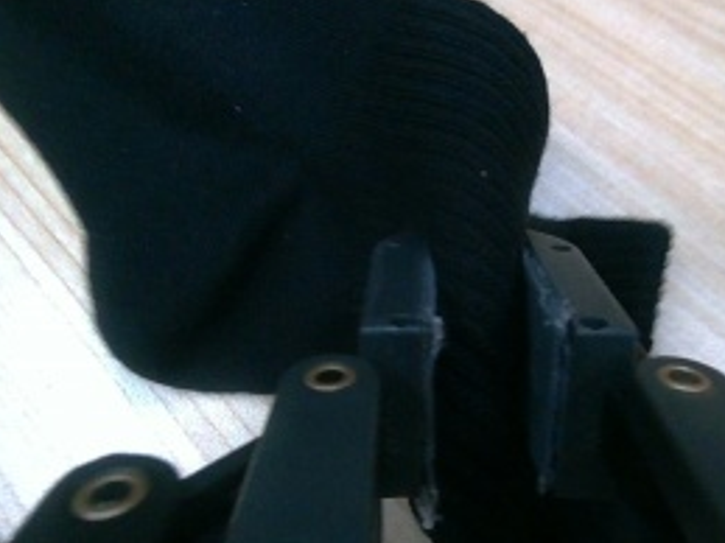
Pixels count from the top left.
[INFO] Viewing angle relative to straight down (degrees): 23
